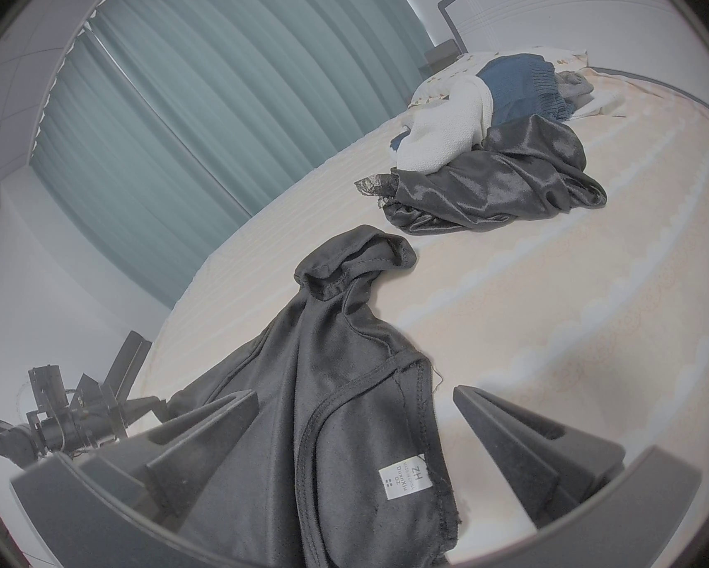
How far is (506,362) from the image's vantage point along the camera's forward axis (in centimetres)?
11.1

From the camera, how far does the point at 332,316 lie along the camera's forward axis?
20.7 centimetres

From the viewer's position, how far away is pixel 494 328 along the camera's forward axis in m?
0.128

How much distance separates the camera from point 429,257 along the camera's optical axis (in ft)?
0.665

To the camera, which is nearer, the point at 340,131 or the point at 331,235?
the point at 331,235

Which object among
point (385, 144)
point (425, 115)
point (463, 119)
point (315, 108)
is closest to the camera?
point (463, 119)

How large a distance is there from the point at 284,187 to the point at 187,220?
0.872 meters

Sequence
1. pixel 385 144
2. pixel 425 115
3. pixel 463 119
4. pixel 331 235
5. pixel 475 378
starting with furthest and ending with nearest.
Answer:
pixel 385 144, pixel 331 235, pixel 425 115, pixel 463 119, pixel 475 378

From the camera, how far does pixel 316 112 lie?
1.113 m

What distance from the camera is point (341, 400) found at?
0.487 ft

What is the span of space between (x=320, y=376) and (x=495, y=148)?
0.269m

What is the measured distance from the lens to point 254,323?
311mm

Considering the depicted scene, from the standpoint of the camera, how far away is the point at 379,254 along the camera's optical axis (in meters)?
0.202

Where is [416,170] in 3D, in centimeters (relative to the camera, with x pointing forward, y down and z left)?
(23.6, -13.6, -7.5)

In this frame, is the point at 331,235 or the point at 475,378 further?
the point at 331,235

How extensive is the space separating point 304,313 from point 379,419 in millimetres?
135

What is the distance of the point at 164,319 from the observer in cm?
189.6

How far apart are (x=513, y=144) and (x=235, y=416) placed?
0.279 m

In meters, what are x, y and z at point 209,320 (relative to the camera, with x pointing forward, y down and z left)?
(0.453, 0.089, 0.352)

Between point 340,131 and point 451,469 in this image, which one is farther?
point 340,131

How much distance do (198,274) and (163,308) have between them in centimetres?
150.1

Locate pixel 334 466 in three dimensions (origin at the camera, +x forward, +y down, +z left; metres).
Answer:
(0.118, 0.123, 0.013)

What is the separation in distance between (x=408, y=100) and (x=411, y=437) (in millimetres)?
1697
